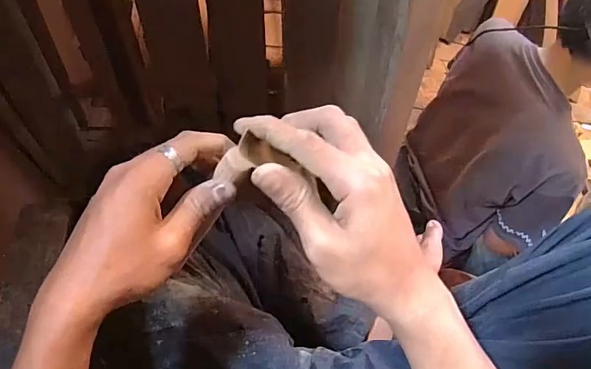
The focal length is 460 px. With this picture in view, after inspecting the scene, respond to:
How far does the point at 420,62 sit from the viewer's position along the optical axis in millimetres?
1567

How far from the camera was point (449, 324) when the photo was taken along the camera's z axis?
0.275 m

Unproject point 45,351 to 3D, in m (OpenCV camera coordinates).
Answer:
(-0.146, 0.095, 0.227)

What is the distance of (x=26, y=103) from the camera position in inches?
28.63

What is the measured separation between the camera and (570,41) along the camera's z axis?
0.707m

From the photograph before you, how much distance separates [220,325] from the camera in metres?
0.427

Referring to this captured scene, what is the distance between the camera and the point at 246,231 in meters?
0.536

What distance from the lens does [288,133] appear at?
28.5 cm

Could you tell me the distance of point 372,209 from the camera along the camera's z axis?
0.267m

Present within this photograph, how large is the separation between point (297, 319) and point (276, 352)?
0.146m

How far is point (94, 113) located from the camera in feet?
3.350

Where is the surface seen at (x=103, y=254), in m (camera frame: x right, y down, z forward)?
(-0.114, 0.040, 0.254)

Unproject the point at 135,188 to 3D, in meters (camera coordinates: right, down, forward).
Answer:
(-0.097, 0.001, 0.268)

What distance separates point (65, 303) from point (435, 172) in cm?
88.9
